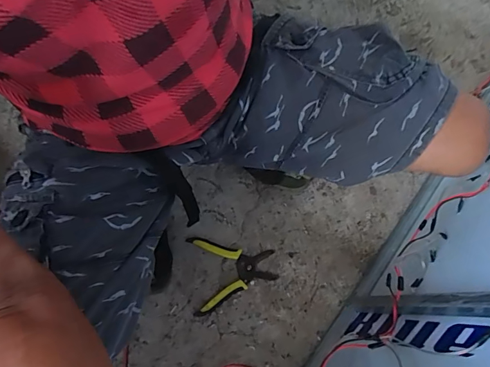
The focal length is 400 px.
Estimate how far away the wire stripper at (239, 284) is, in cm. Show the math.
Opposite edges: (195, 316), (274, 250)
True size ≈ 18.2 cm
Size in pixels = √((274 - 195)² + (316 - 250)²) = 103 px
Depth = focal length × true size / size in pixels = 400 × 18.2 / 103 = 70.7 cm
